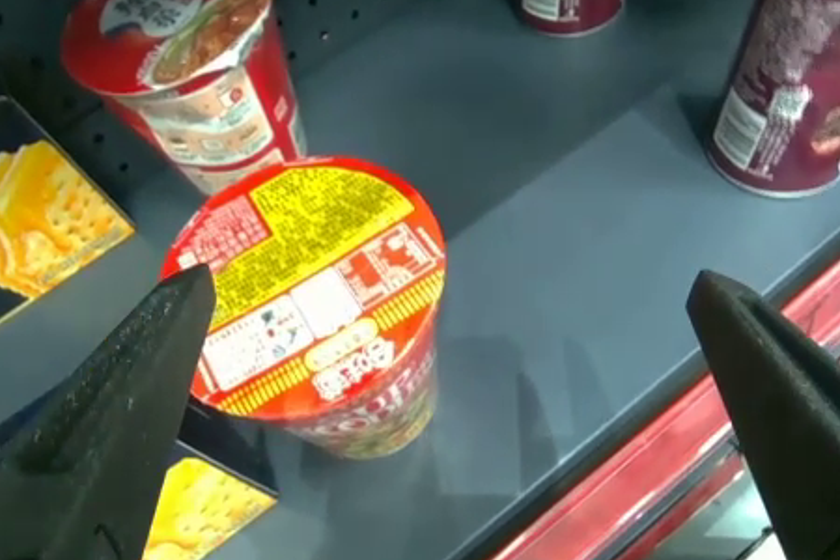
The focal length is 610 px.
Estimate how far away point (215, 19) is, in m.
0.269
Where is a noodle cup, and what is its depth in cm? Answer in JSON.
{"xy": [172, 43], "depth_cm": 26.6}
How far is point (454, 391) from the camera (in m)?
0.284
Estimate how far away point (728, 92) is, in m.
0.285
